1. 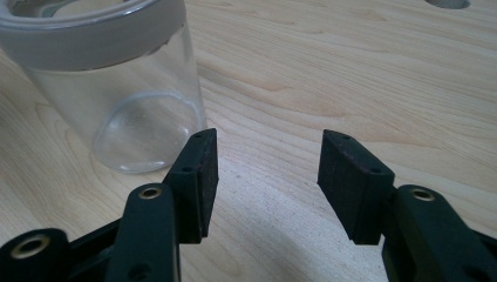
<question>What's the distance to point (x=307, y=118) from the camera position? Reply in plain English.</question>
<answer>From the viewpoint of this photo, point (x=307, y=118) is 18.1 cm away.</answer>
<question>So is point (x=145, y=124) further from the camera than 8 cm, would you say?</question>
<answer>Yep</answer>
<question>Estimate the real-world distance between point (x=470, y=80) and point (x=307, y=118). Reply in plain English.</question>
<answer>Taking depth into account, point (x=470, y=80) and point (x=307, y=118) are 14.4 cm apart.</answer>
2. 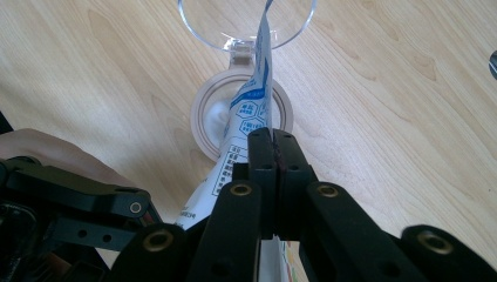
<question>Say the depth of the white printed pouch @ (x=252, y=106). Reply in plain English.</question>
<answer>Relative to the camera, the white printed pouch @ (x=252, y=106) sits at a depth of 15.6 cm.</answer>
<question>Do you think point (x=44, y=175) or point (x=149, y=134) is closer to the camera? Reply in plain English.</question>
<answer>The nearer to the camera, of point (x=44, y=175) and point (x=149, y=134), is point (x=44, y=175).</answer>
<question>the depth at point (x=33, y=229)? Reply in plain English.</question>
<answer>Seen from the camera, point (x=33, y=229) lies at a depth of 10.1 cm.</answer>
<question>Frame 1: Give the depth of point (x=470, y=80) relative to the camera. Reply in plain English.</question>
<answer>Point (x=470, y=80) sits 20.5 cm from the camera.</answer>
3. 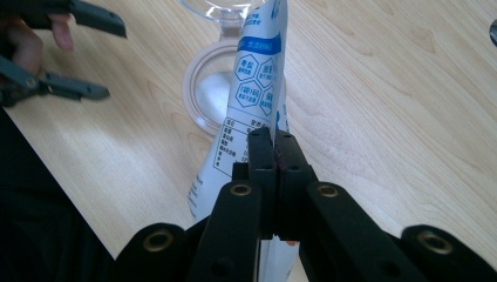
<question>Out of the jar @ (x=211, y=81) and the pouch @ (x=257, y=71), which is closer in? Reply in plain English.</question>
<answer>Weighing the jar @ (x=211, y=81) against the pouch @ (x=257, y=71) for camera distance, the nearer is the pouch.</answer>
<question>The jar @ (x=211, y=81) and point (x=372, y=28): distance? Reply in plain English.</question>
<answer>Taking depth into account, the jar @ (x=211, y=81) and point (x=372, y=28) are 22.0 cm apart.</answer>
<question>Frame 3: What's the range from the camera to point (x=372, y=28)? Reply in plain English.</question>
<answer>The distance from the camera to point (x=372, y=28) is 30.2 cm.</answer>
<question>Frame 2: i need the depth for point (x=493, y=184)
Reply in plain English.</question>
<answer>The picture puts point (x=493, y=184) at a depth of 29.6 cm.</answer>
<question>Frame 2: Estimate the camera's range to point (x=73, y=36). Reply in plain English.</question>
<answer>Point (x=73, y=36) has a depth from the camera of 28.5 cm.</answer>
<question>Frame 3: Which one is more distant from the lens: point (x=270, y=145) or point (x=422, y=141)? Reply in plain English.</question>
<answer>Measured from the camera, the farther of point (x=270, y=145) and point (x=422, y=141) is point (x=422, y=141).</answer>
